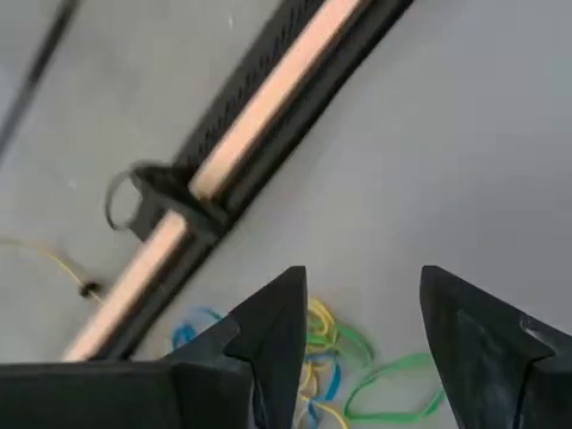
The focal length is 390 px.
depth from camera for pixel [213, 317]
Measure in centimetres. About 29.3 cm.
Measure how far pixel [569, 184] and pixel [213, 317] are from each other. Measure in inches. About 9.7 in.
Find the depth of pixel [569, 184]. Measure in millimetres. About 194 mm.
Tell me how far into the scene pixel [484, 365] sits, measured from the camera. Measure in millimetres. About 67 mm.
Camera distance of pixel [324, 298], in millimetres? About 256 mm.
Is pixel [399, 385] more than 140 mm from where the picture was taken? Yes.
